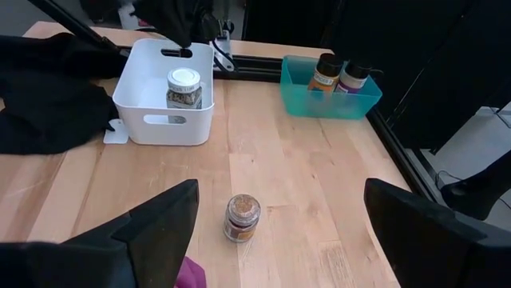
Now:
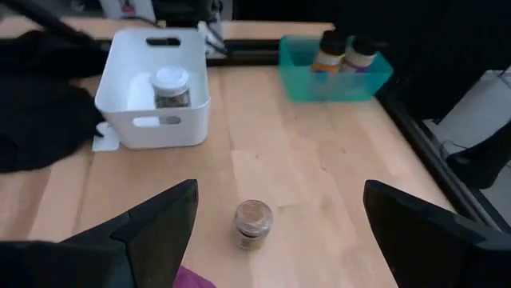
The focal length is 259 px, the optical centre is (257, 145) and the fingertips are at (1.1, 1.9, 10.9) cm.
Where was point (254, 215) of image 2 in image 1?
[244, 207]
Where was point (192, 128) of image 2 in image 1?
[196, 129]
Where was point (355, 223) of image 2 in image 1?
[338, 227]
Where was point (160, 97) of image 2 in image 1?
[173, 93]
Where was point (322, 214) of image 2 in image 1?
[308, 217]
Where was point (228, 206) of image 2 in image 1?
[223, 201]
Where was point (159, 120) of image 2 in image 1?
[168, 118]
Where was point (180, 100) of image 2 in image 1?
[188, 98]
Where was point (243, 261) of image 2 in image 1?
[232, 250]
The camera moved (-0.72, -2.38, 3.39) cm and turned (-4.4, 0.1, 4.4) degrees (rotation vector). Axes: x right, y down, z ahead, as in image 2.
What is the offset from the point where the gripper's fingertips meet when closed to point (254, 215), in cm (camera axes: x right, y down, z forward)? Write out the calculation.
Match in image 1: (244, 207)
Lens distortion: small
Without the rotation = (244, 207) rotated by (4.4, -0.1, -4.4) degrees = (248, 187)
Parallax in y = 187 - 215 = -28 px
Pixels from centre = 187 - 145 = 42 px
Depth = (focal length × move down - pixels from centre × move ahead) / parallax = (259 × (-2.38) - 42 × 3.39) / (-28) = (-616.42 - 142.38) / (-28) = -758.8 / (-28) = 27.1 cm
Right of the camera = (x - centre x) × depth / focal length = (254 - 257) × 27.1 / 259 = -0.3 cm
Down from the camera = (y - centre y) × depth / focal length = (215 - 145) × 27.1 / 259 = 7.3 cm
From the fingertips = (right, down, depth) - fingertips = (-0.3, 7.3, 27.1) - (1.1, 1.9, 10.9) = (-1.4, 5.4, 16.2) cm
Between the fingers? no
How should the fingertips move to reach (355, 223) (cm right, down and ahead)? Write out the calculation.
Match in image 1: (338, 227)
Lens distortion: small
Without the rotation = (338, 227) rotated by (4.4, -0.1, -4.4) degrees = (341, 199)
Parallax in y = 199 - 223 = -24 px
Pixels from centre = 199 - 145 = 54 px
Depth = (focal length × move down - pixels from centre × move ahead) / parallax = (259 × (-2.38) - 54 × 3.39) / (-24) = (-616.42 - 183.06) / (-24) = -799.48 / (-24) = 33.3 cm
Right of the camera = (x - centre x) × depth / focal length = (355 - 257) × 33.3 / 259 = 12.6 cm
Down from the camera = (y - centre y) × depth / focal length = (223 - 145) × 33.3 / 259 = 10.0 cm
From the fingertips = (right, down, depth) - fingertips = (12.6, 10.0, 33.3) - (1.1, 1.9, 10.9) = (11.5, 8.1, 22.4) cm
Between the fingers? no
